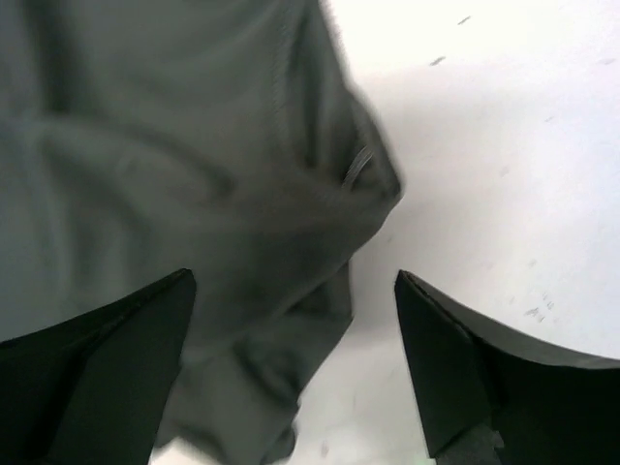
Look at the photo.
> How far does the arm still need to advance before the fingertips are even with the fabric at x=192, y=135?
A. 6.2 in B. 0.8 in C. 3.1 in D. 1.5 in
C
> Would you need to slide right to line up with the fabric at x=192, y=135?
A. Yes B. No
B
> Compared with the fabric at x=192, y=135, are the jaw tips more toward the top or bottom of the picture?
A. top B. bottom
B
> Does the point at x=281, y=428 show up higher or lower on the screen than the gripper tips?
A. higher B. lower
B
